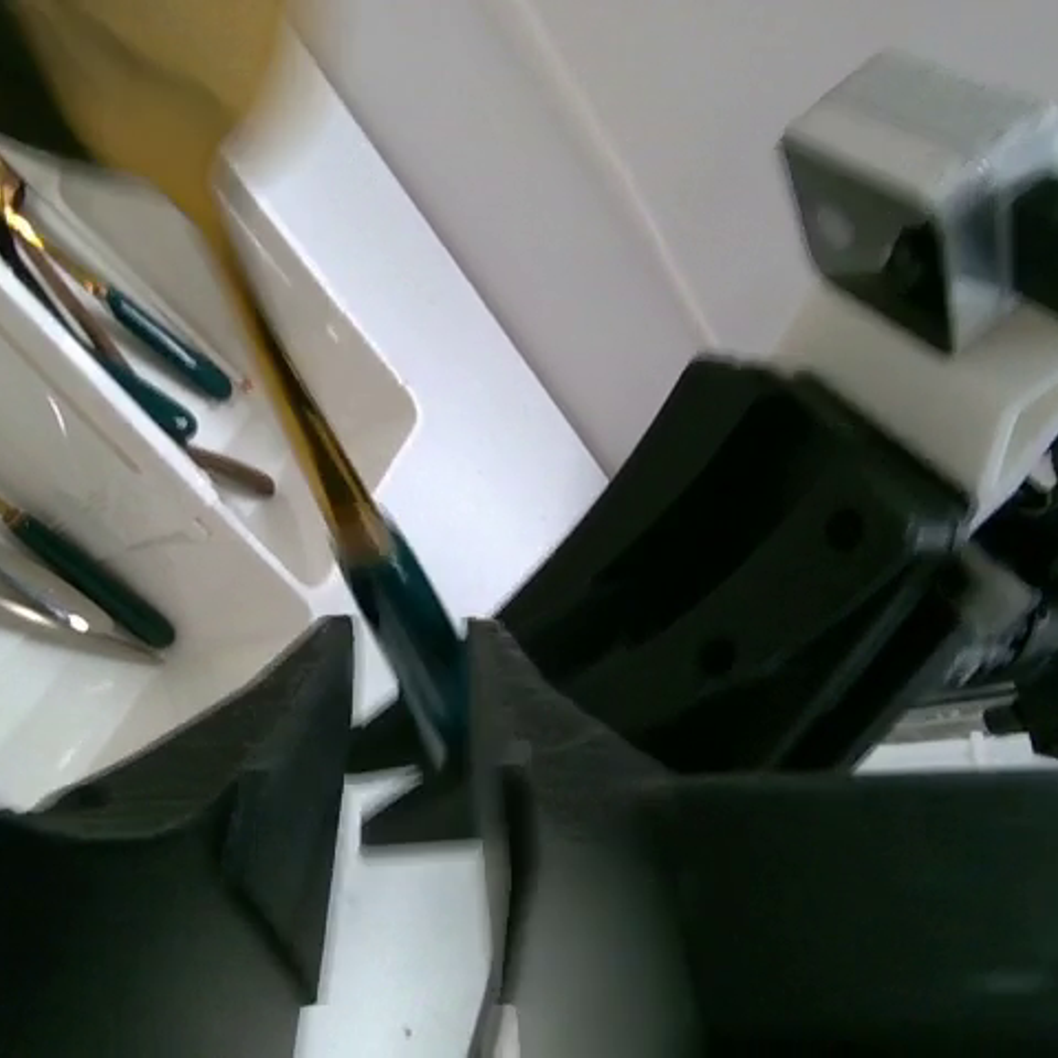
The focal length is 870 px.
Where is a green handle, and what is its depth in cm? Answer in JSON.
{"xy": [82, 571], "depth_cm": 35.4}
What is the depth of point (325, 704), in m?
0.12
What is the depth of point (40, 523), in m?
0.35
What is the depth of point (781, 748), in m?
0.17
